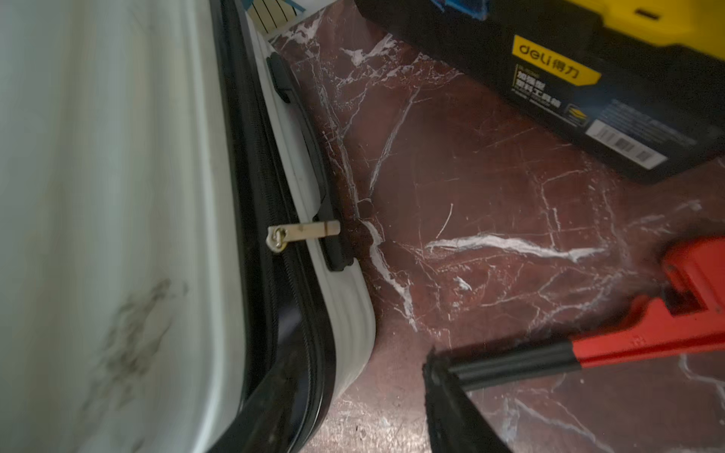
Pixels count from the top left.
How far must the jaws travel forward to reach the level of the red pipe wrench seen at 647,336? approx. 5.6 centimeters
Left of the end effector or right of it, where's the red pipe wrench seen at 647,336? right
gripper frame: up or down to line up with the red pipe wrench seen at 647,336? down
